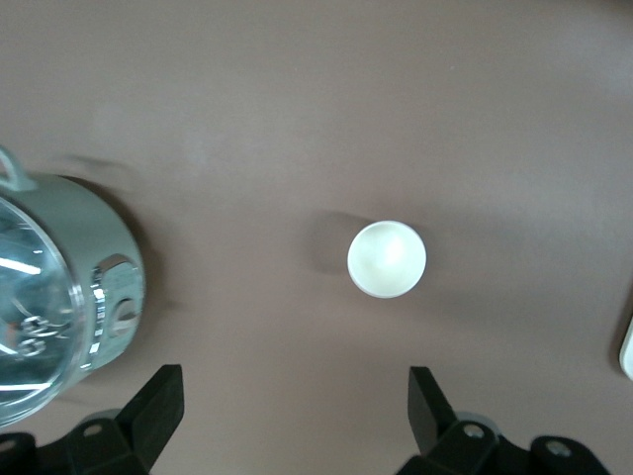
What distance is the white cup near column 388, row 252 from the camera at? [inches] 16.1
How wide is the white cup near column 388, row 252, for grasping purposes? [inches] 3.1
